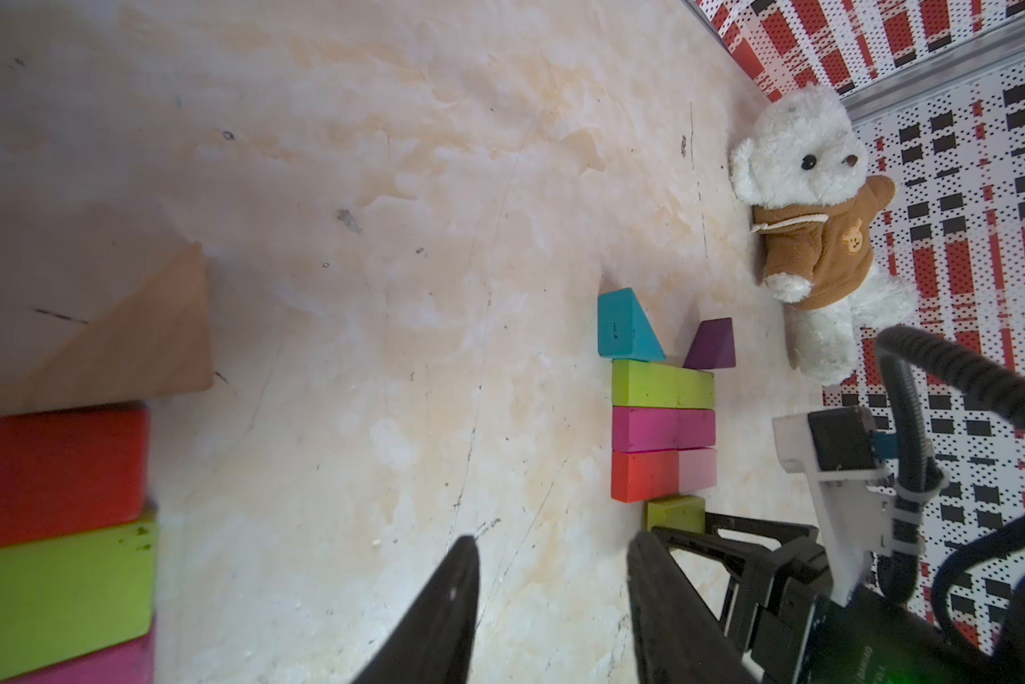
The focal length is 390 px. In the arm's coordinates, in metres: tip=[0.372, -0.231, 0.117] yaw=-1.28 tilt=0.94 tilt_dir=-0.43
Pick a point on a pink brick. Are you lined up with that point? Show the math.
Pink brick: pixel (696, 459)
Going straight down, the gripper lands at: (397, 493)
Error right in the picture ≈ 0.232 m
Error up in the picture ≈ -0.002 m
Picture right, in the arm's axes = (cos(yaw), sin(yaw)) = (cos(-1.28), sin(-1.28)) = (0.287, -0.958)
Picture up, in the arm's axes = (-sin(yaw), cos(yaw)) = (0.958, 0.287)
Move = error right * picture right + error up * picture up = 0.232 * (0.287, -0.958) + (-0.002) * (0.958, 0.287) = (0.065, -0.223) m
Goal = tip + move = (0.372, -0.231) + (0.065, -0.223) = (0.437, -0.454) m
Length of the move = sqrt(0.065^2 + (-0.223)^2) = 0.232 m
Lined up (within 0.02 m)? 0.232 >= 0.02, so no
